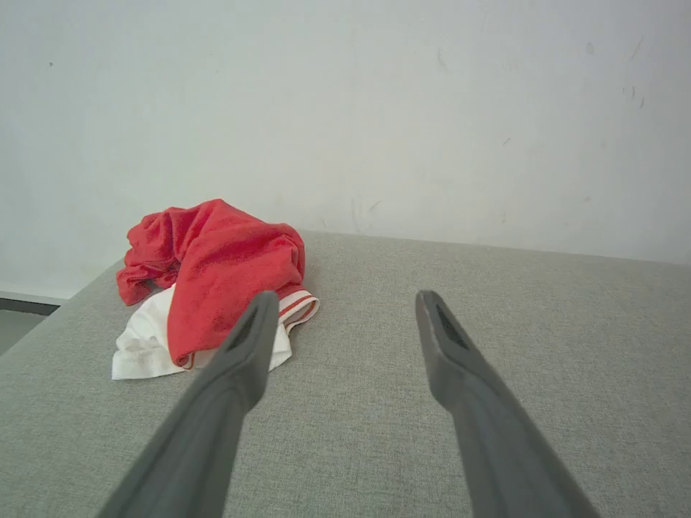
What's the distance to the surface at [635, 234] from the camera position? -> approximately 0.578 metres
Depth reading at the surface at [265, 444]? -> approximately 0.233 metres
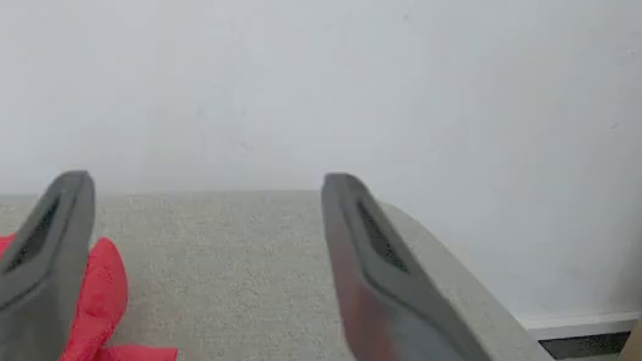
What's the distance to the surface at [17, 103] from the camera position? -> approximately 0.509 metres
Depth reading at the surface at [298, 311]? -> approximately 0.381 metres
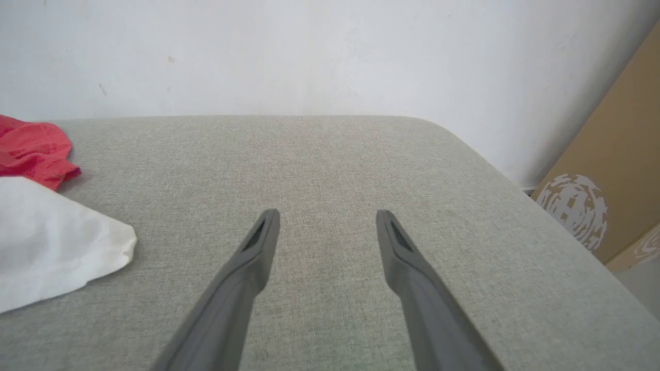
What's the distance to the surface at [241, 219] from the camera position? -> approximately 0.185 metres
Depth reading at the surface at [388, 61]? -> approximately 0.457 metres
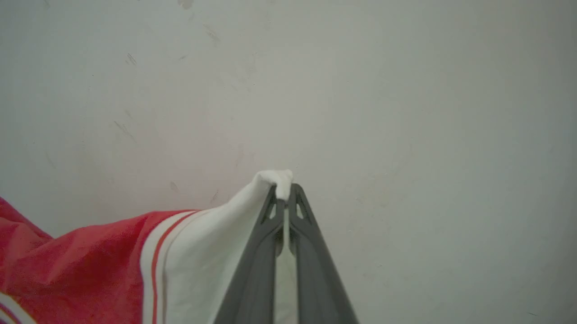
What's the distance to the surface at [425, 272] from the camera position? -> approximately 0.366 metres
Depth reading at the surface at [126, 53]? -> approximately 0.283 metres
